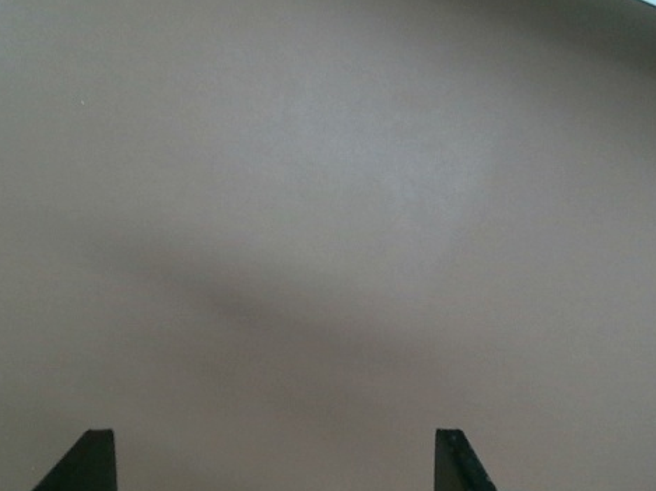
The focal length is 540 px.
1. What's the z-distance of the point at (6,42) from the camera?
Its depth is about 510 mm.
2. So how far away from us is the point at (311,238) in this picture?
Somewhere near 529 mm.
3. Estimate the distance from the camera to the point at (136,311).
Its depth is about 531 mm.
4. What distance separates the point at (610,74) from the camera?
That's 523 mm.
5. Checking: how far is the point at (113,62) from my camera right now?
Close to 513 mm.
